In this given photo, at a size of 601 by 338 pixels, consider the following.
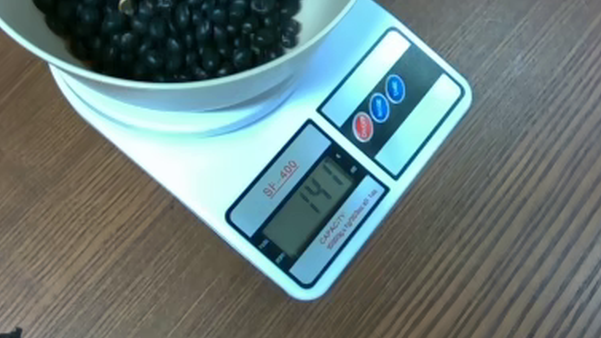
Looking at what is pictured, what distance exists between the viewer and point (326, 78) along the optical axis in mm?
275

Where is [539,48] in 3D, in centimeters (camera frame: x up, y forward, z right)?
(7.4, 32.4, 14.6)

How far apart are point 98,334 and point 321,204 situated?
12.8 centimetres

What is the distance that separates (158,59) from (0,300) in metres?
0.144

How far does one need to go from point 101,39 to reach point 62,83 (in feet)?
0.140

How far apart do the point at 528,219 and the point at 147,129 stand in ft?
0.695

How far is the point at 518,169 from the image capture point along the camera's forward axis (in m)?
0.300

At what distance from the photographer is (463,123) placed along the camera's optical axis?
0.304 meters

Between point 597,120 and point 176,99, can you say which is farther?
point 597,120

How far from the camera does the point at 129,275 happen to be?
260 mm

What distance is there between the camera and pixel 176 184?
253mm

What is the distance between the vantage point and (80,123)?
278 millimetres

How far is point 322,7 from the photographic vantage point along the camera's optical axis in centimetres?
24.4

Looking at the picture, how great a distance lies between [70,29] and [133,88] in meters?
0.085

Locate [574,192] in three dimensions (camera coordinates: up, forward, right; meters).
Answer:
(-0.013, 0.301, 0.157)

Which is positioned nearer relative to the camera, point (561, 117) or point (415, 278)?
point (415, 278)

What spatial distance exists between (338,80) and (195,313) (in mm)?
142

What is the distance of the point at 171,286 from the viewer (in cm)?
26.1

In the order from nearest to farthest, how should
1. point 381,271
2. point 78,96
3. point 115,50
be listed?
point 115,50
point 78,96
point 381,271

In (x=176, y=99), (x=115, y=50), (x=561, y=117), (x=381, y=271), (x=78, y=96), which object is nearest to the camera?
(x=176, y=99)

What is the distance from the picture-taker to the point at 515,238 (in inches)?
11.39

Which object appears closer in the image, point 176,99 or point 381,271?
point 176,99

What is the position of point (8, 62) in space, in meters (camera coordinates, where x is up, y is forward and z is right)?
(0.059, 0.283, -0.163)
